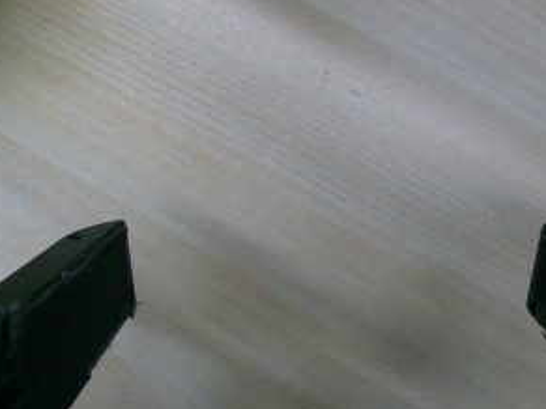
At what distance from the camera does the spot at pixel (x=391, y=275) appear?
about 0.115 m
does the camera sit more than 0.06 m from the spot at pixel (x=438, y=277)
Write 1 for yes and 0 for no.
1
distance the spot at pixel (x=391, y=275) and the spot at pixel (x=38, y=25)
about 0.130 m
Please report the distance between the lens and the spot at pixel (x=146, y=301).
about 0.117 m
How far off is the spot at pixel (x=38, y=25) from whoever took this picture?
about 0.128 m
In this picture, how far from the camera is the spot at pixel (x=268, y=236)?
about 0.117 m
how far away is the spot at pixel (x=143, y=114) from the camera in this shot
about 0.123 m
